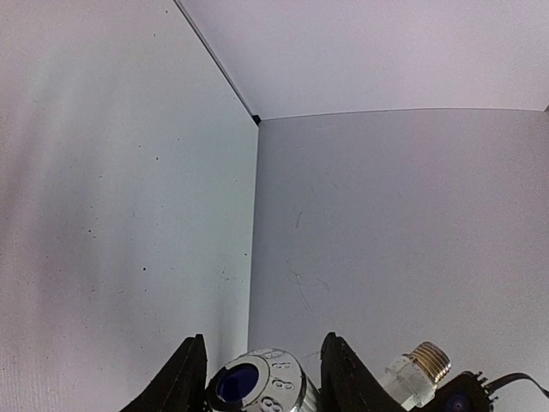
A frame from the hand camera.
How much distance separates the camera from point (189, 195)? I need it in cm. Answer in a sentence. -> Point (189, 195) lies at roughly 44.7 cm from the camera.
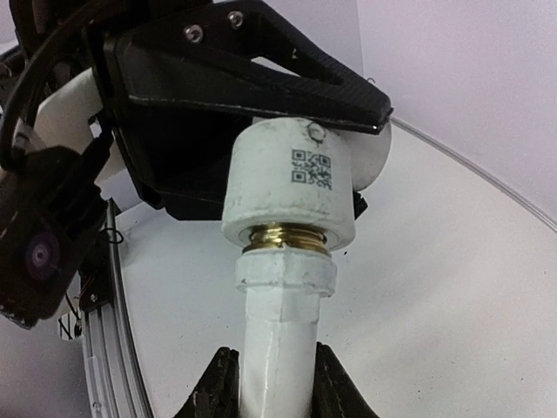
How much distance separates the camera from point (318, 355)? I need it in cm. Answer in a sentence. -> Point (318, 355) lies at roughly 8.4 cm from the camera.
